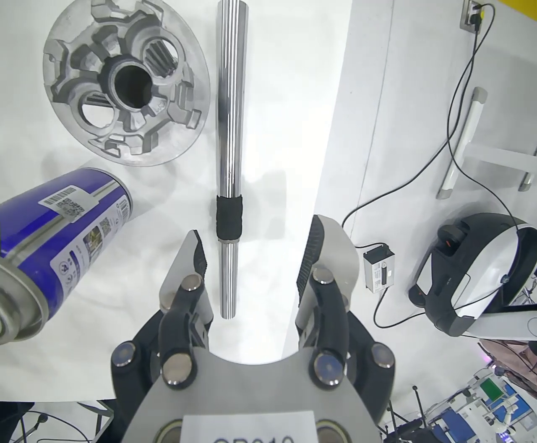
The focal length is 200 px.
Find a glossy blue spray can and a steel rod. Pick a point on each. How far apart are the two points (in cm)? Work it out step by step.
Glossy blue spray can: at (62, 218), depth ≈ 8.8 cm
Steel rod: at (228, 104), depth ≈ 11.9 cm
Offset in the image plane ≈ 9.8 cm
Depth offset = 11.9 - 8.8 = 3.1 cm
Distance = √(offset in the image plane² + depth offset²) = √(9.8² + 3.1²) = 10.3 cm
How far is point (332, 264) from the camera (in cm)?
8.8
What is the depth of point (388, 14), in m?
0.54
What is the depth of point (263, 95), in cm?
12.2
